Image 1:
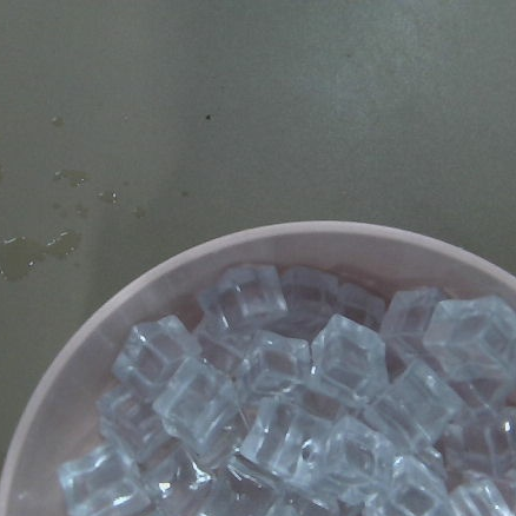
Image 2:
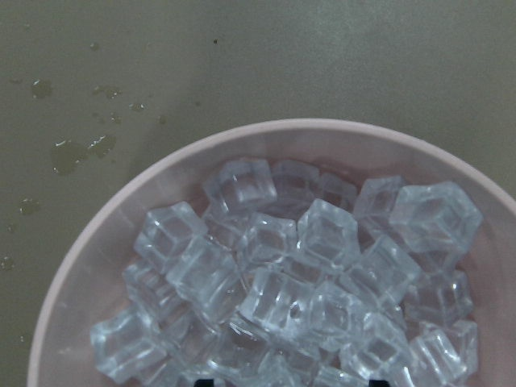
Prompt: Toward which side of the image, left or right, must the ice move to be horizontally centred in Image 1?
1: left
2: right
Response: 2: right

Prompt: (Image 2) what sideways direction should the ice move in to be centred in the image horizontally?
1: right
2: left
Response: 1: right

